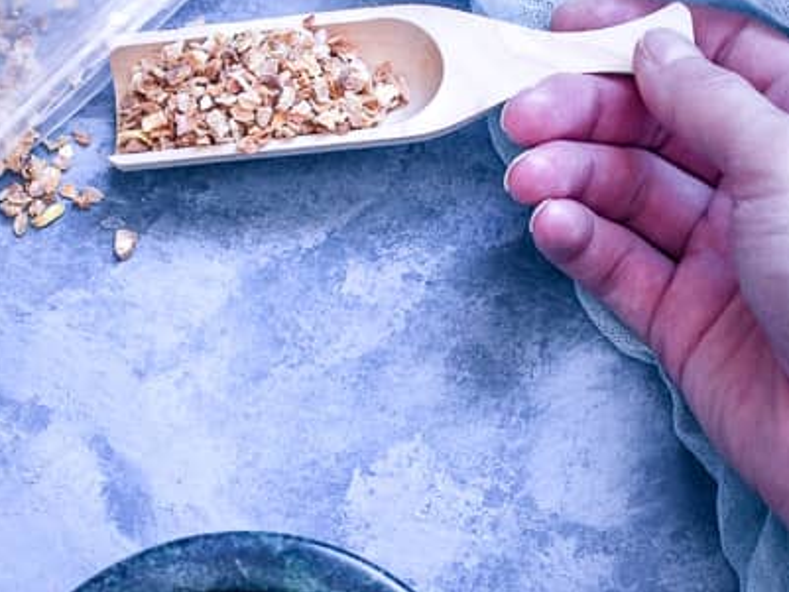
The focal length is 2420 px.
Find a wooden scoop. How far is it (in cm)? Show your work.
Location: (424, 59)
Edge pixels: (117, 103), (691, 36)
Size in pixels = √((691 − 117)² + (103 − 36)²) = 578 px
True size ≈ 14.0 cm
Depth = focal length × true size ÷ size in pixels = 2420 × 14.0 ÷ 578 = 58.6 cm
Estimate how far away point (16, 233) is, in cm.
60.5
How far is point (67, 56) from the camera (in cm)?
61.0
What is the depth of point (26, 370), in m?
0.60
